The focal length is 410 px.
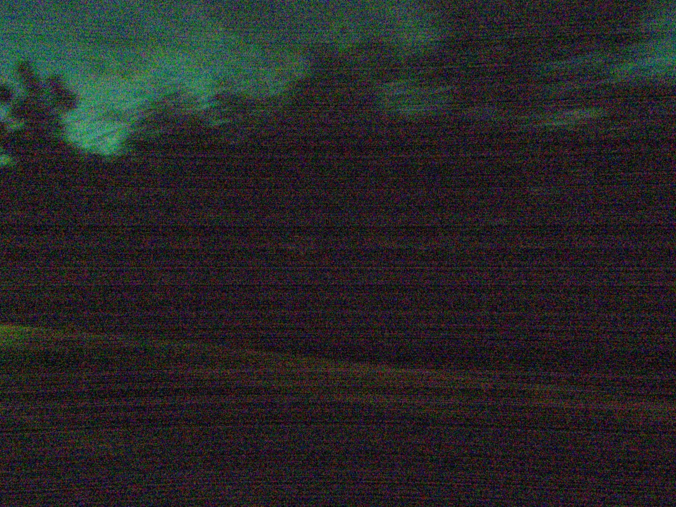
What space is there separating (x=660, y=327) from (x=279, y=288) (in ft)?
14.9

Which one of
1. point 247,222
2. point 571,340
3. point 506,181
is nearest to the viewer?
point 571,340

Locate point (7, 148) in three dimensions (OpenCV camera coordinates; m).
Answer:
(-8.91, -2.74, 10.78)

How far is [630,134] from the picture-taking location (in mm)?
4668

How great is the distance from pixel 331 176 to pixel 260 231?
58.6 inches

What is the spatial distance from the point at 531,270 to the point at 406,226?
1.65 metres

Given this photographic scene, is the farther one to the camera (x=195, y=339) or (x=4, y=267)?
(x=4, y=267)

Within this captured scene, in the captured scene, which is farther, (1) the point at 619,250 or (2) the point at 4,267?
(2) the point at 4,267

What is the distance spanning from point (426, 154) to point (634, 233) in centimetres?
249

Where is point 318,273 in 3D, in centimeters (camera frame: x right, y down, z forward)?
(-32, 31, 654)

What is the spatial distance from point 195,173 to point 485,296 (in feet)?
17.1

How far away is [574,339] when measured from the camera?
4.71 m

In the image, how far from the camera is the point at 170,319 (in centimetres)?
624

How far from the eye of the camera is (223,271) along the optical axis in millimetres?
6407

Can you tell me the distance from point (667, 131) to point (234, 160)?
19.0ft

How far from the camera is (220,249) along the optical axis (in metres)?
6.51

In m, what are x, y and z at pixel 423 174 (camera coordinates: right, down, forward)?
(0.95, -0.84, 4.69)

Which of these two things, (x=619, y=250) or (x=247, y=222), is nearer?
(x=619, y=250)

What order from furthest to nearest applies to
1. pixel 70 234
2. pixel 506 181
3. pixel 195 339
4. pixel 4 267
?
pixel 4 267
pixel 70 234
pixel 195 339
pixel 506 181

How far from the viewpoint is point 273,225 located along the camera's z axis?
6337mm

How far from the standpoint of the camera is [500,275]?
17.5 ft

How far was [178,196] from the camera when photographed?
6590mm

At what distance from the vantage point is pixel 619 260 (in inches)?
184
